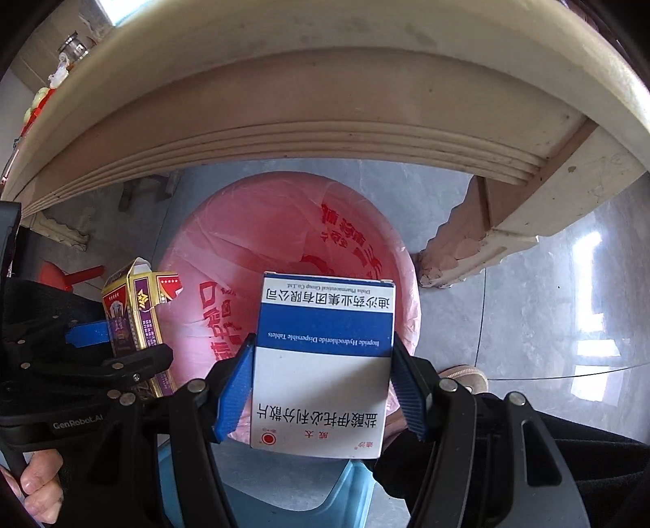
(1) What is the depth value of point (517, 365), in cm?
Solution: 38.4 centimeters.
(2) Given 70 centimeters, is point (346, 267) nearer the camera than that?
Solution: Yes.
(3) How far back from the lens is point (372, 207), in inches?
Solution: 8.2 inches.
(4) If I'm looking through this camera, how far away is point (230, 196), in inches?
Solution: 9.4 inches.
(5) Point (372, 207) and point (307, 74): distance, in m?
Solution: 0.144 meters.
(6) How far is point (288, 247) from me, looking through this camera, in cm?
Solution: 35.5 centimeters.
